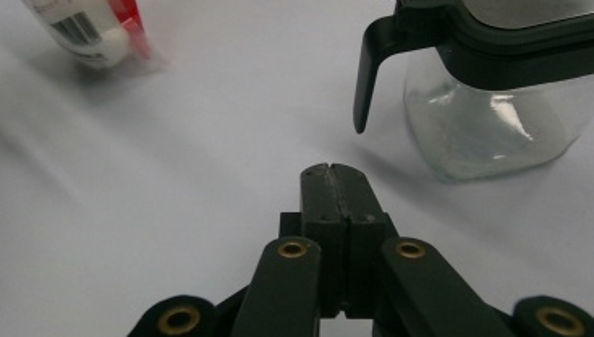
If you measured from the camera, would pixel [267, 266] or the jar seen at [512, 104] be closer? Pixel [267, 266]
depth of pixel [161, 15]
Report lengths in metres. 0.318 metres
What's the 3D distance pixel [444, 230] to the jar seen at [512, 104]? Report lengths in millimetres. 91 millimetres
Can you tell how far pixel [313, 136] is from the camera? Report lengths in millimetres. 213 millimetres
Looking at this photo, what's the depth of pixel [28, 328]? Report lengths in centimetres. 17.8 centimetres
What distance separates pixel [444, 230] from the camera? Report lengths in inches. 6.6 inches
